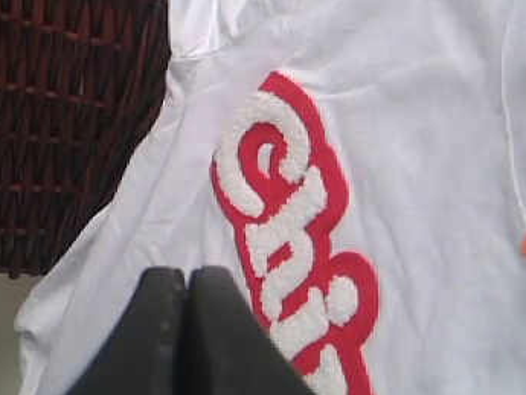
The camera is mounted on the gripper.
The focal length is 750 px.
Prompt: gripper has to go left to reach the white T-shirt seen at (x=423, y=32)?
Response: No

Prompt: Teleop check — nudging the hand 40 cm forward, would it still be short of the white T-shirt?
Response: No

